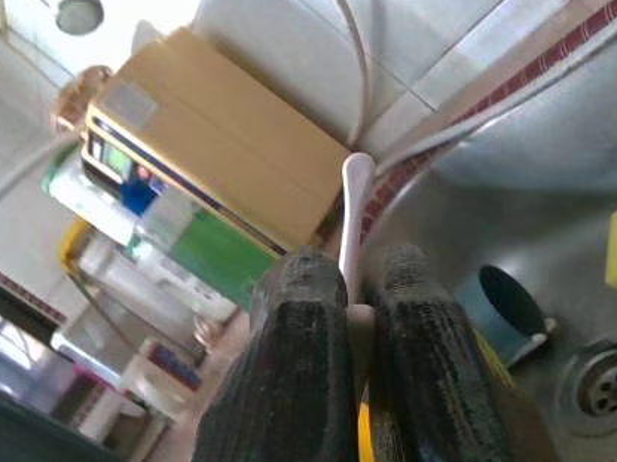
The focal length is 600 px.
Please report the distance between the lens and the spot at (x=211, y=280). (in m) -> 0.581
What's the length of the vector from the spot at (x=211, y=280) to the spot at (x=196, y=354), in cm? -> 40.9
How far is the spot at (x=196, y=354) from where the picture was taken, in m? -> 0.952
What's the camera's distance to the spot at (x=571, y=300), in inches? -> 19.4
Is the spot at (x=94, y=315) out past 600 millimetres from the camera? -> yes
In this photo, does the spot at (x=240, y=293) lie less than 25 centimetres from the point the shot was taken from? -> no
